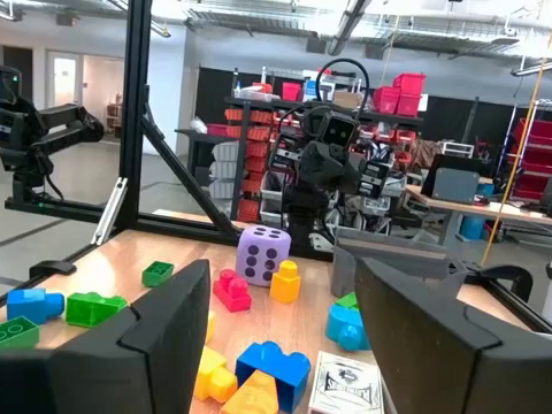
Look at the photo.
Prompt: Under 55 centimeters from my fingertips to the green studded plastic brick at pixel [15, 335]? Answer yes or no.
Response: yes

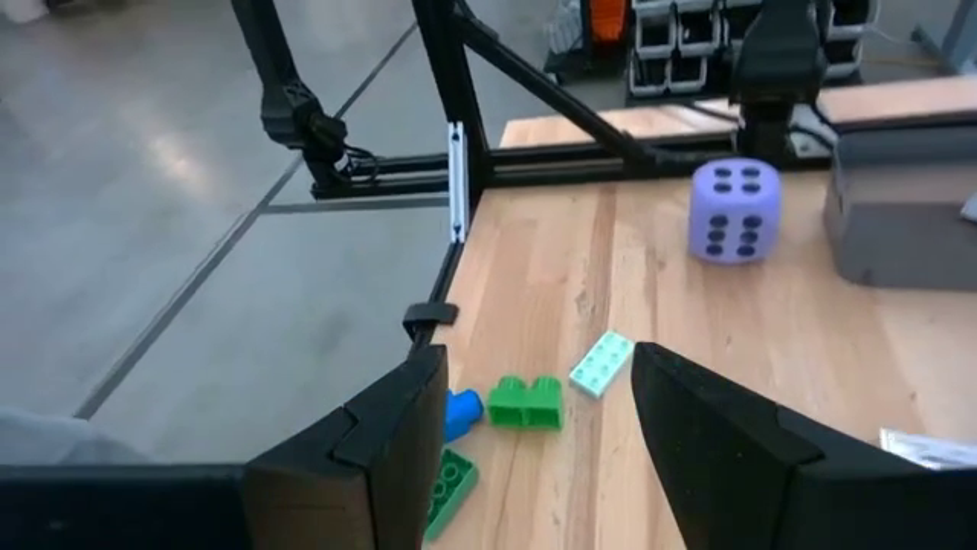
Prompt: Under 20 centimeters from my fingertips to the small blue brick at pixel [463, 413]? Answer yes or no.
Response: no

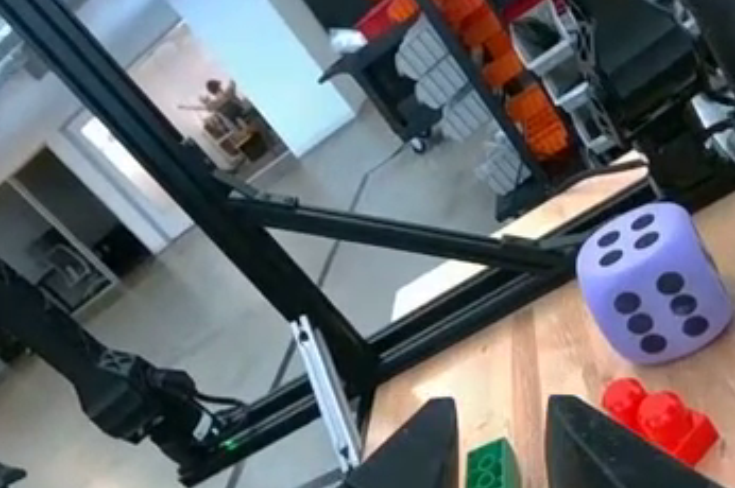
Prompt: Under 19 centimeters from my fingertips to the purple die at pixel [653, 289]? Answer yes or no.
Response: no

